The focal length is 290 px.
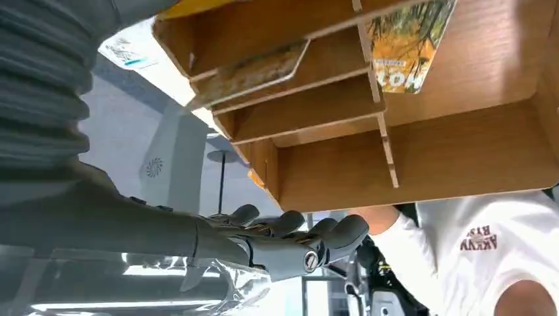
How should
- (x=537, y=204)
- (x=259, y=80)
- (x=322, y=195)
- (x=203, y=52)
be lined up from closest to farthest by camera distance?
(x=259, y=80)
(x=203, y=52)
(x=322, y=195)
(x=537, y=204)

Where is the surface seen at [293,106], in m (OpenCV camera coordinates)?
(0.009, -0.035, 0.187)

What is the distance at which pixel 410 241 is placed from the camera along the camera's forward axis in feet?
2.376

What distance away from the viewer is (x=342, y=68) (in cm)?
15.1

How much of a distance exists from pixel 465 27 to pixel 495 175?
0.098 metres

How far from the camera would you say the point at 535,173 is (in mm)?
181

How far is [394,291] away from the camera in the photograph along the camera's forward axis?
5.388 feet

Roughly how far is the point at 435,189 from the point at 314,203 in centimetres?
8.9

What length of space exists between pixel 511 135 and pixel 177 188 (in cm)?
123.7

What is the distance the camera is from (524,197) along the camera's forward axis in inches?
28.34

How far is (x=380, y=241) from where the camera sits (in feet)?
2.414

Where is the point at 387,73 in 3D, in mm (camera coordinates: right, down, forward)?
(74, -59, 195)

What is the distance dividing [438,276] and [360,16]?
808 millimetres

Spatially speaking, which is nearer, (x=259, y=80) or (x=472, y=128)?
(x=259, y=80)

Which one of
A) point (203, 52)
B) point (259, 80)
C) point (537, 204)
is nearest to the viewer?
point (259, 80)

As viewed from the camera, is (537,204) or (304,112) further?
(537,204)

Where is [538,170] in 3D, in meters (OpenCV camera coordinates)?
(0.165, 0.007, 0.180)

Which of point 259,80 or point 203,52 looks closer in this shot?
point 259,80

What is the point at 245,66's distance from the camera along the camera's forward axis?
14.4 centimetres

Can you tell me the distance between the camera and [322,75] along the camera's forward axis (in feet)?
0.508

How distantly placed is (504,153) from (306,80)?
0.483 feet

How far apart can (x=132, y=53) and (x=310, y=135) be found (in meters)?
0.154

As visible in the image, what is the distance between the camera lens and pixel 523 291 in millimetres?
652
